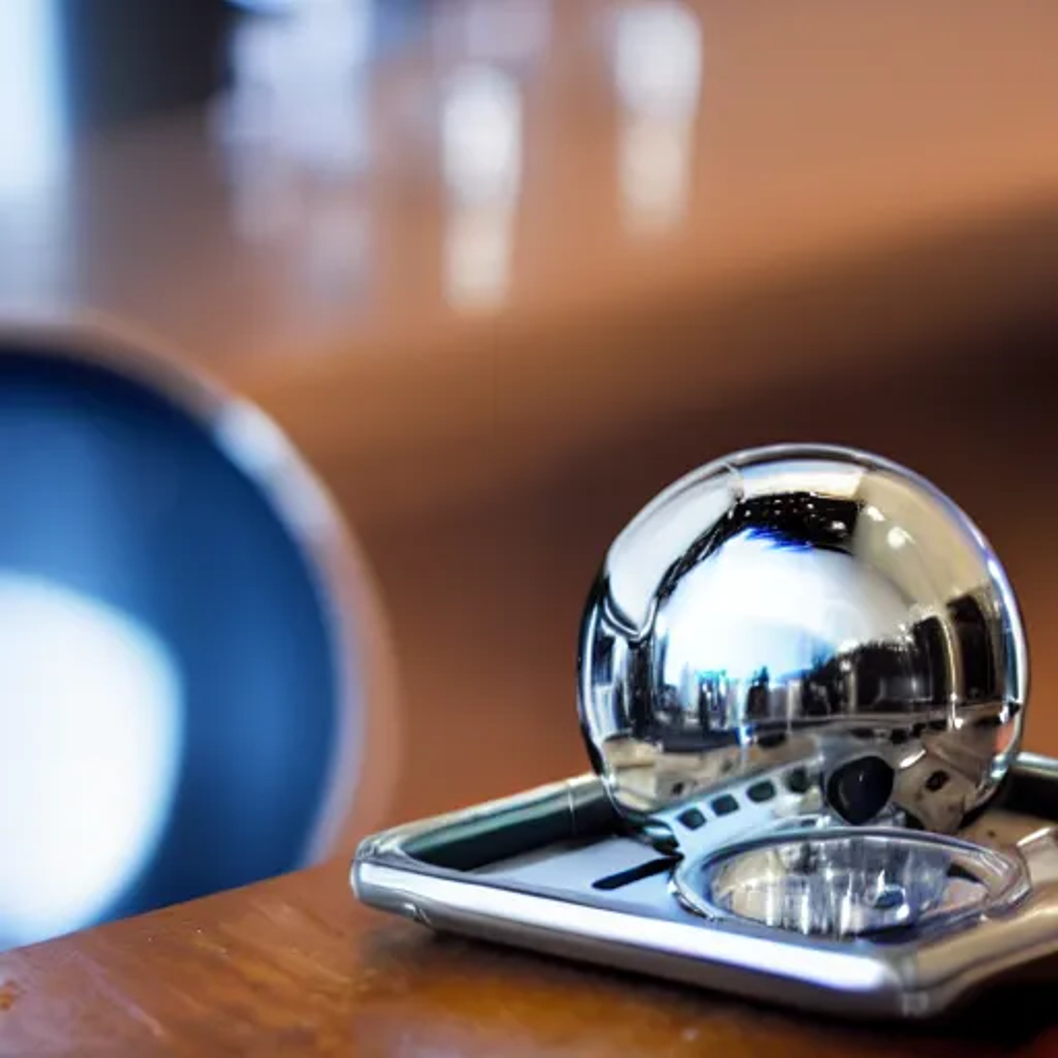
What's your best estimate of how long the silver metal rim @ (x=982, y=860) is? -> 0.056 m
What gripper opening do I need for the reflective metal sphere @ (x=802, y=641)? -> 0.074 m
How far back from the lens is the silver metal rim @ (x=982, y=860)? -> 0.431 m
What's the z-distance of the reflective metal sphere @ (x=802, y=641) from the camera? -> 0.431 m
